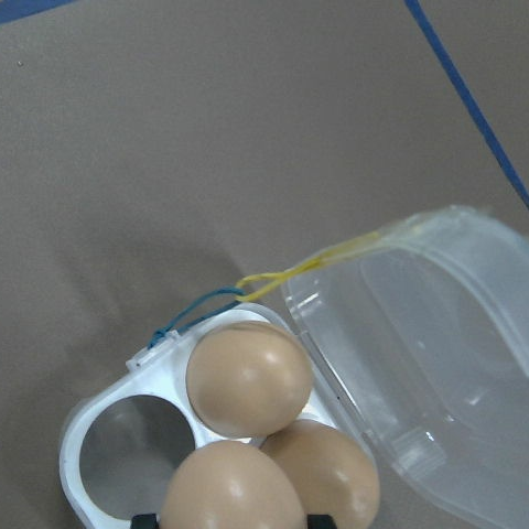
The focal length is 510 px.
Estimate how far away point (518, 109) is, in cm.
33.4
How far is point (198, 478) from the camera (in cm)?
14.3
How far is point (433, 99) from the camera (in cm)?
30.8
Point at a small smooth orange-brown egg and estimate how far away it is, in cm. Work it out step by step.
Position in the image: (226, 487)
Opposite edges: (169, 484), (291, 484)
Apparent span = 291 − 169 = 122 px
Actual span ≈ 3.5 cm
Depth = focal length × actual span / apparent span = 510 × 3.5 / 122 = 14.6 cm
